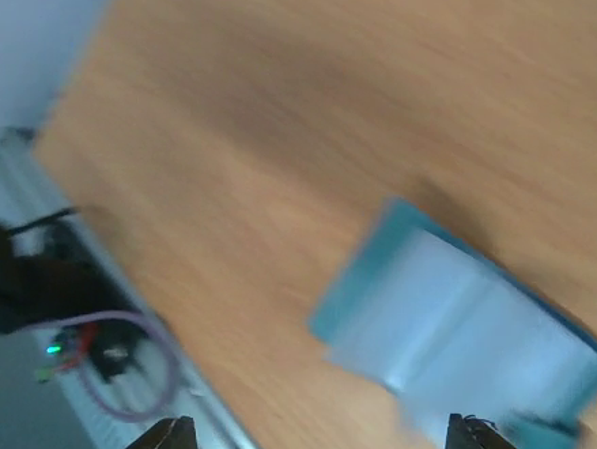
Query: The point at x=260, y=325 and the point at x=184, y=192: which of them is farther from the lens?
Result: the point at x=184, y=192
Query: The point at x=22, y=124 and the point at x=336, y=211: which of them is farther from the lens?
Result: the point at x=22, y=124
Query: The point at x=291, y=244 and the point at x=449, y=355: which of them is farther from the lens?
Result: the point at x=291, y=244
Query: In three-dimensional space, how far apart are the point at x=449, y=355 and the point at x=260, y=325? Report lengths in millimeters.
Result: around 157 mm
